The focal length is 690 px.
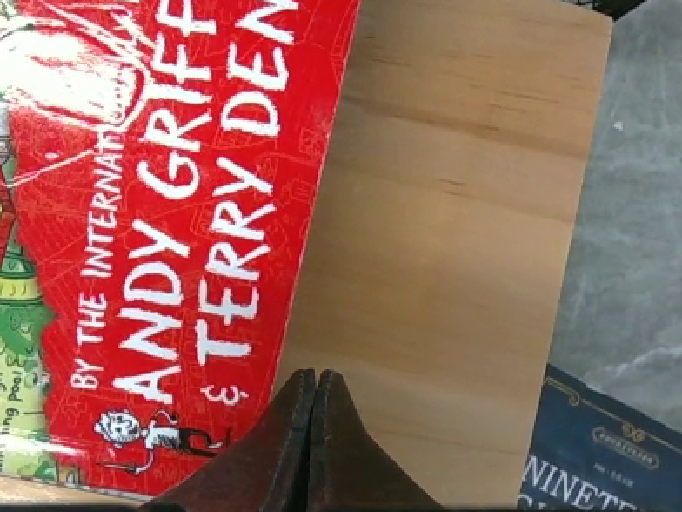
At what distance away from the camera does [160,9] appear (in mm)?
111

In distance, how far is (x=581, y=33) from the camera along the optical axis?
0.175 metres

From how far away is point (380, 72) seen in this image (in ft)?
0.545

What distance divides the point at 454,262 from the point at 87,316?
0.089 m

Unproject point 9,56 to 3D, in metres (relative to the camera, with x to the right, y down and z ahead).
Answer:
(-0.052, -0.031, 0.110)

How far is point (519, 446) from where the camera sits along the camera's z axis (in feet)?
0.555

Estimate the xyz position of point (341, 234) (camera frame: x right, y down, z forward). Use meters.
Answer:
(0.000, -0.005, 0.163)

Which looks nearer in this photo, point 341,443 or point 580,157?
point 341,443

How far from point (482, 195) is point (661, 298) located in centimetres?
24.3

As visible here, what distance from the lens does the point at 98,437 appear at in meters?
0.113

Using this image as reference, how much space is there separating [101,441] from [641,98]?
343mm

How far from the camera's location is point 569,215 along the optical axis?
17.3cm

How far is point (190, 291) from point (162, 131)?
0.087 feet

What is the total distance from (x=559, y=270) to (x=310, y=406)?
0.276 ft

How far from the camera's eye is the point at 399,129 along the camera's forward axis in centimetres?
16.6

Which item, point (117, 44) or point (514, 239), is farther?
point (514, 239)

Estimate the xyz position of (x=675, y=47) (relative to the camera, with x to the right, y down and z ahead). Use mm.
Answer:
(180, -111, 373)

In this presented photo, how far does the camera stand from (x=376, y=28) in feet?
0.545

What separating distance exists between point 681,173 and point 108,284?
1.126 feet

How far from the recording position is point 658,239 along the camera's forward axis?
1.202ft

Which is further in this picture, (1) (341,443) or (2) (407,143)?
(2) (407,143)
